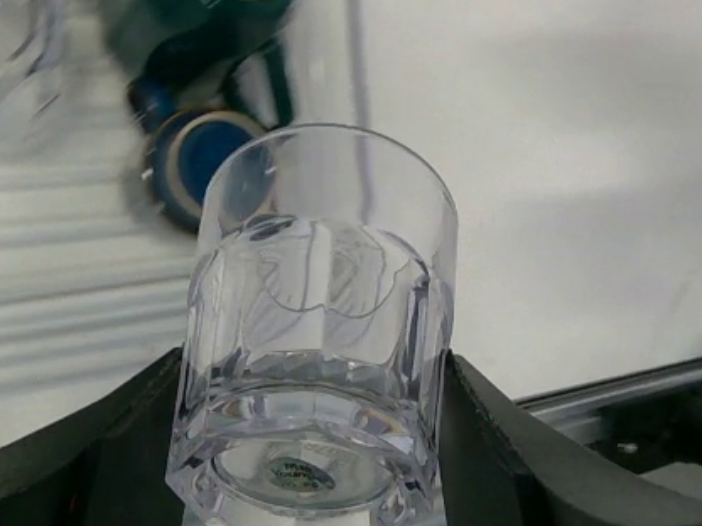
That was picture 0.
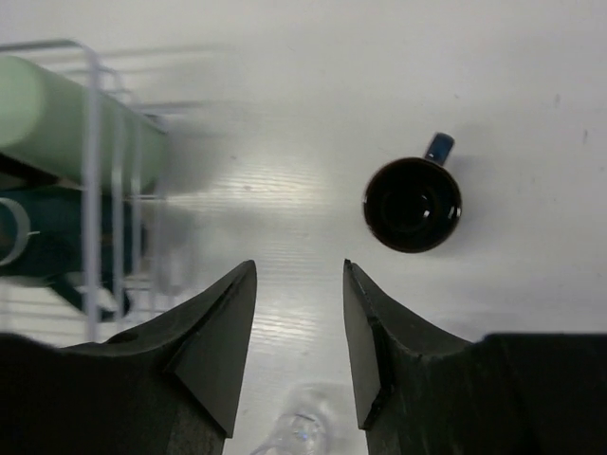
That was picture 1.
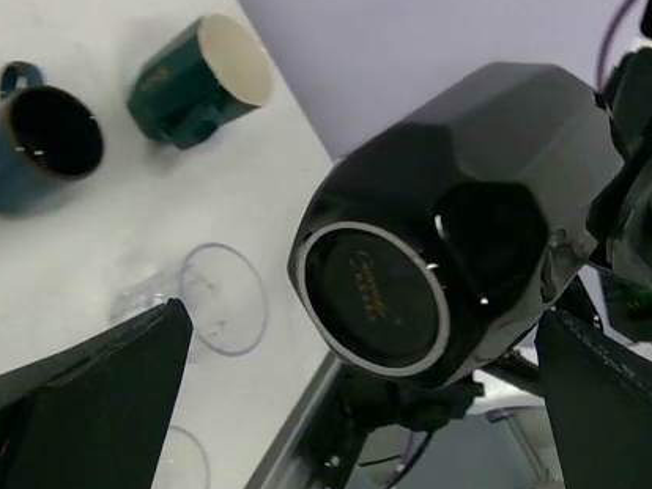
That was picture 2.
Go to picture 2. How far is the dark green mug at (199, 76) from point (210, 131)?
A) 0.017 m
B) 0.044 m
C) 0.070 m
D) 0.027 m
B

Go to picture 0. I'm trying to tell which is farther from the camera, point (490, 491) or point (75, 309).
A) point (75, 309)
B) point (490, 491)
A

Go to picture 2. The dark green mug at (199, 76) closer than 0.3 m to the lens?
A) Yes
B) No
B

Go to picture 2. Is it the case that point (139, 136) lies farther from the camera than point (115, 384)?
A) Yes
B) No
A

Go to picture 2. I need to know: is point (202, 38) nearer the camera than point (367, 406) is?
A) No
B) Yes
B

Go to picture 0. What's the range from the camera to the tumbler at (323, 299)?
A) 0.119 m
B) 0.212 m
A

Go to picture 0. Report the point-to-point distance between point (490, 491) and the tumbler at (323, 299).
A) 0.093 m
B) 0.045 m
B

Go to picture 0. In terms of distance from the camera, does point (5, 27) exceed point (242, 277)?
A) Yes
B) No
A

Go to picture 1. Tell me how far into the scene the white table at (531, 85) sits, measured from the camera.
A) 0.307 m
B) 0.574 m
A

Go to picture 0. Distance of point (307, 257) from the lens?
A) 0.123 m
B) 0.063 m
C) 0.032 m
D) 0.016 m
A

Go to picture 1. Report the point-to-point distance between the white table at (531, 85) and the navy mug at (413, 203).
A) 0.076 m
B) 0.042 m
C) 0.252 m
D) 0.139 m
D

